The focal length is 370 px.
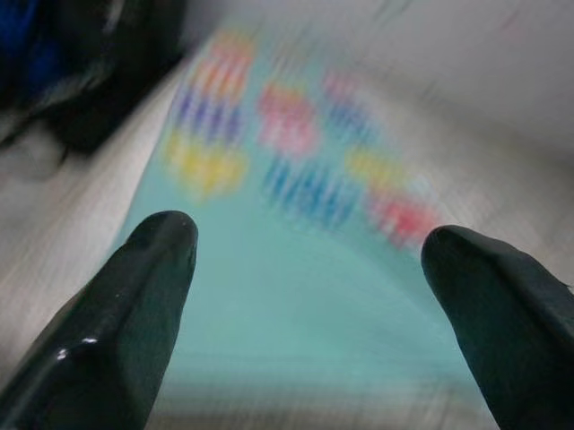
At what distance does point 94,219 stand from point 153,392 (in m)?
0.33

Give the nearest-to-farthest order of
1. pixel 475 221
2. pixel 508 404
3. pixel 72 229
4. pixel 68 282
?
1. pixel 508 404
2. pixel 68 282
3. pixel 72 229
4. pixel 475 221

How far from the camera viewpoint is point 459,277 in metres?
0.09

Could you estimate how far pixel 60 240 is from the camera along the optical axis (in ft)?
1.06

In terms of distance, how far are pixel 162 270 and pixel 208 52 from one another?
1009mm

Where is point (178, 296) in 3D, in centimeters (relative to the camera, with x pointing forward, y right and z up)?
(8.7, -2.7, -2.1)

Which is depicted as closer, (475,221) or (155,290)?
(155,290)

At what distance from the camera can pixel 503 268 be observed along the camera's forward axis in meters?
0.07

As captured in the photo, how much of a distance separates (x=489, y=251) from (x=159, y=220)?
0.08 m

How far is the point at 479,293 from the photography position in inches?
3.03

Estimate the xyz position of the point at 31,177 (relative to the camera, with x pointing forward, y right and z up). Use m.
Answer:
(0.920, -0.662, 0.086)

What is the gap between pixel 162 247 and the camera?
0.08 m

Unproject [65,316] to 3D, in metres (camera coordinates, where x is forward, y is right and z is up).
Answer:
(0.058, -0.036, -0.017)

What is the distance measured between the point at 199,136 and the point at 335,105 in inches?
21.21

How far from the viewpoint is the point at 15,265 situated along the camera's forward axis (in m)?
0.29

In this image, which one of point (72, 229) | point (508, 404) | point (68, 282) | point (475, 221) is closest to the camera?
point (508, 404)

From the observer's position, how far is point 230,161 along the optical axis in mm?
553

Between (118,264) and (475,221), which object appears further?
(475,221)

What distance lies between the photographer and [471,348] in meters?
0.08

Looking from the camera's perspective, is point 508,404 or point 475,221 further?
point 475,221

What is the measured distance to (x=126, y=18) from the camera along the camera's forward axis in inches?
38.86

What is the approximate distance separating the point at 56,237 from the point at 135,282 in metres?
0.32
